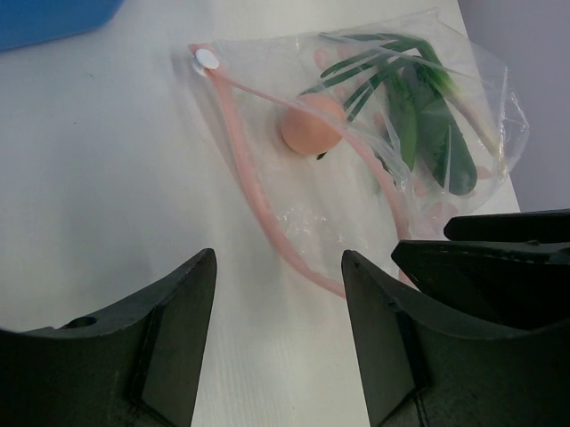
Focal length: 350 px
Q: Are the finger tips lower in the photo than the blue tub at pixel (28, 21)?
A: yes
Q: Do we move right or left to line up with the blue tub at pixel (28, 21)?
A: left
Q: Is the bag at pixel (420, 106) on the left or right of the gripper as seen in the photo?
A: right
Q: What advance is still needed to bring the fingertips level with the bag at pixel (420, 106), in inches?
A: 9.4
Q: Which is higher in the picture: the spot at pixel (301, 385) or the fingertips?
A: the fingertips
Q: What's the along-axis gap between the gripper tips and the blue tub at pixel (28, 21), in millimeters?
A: 88
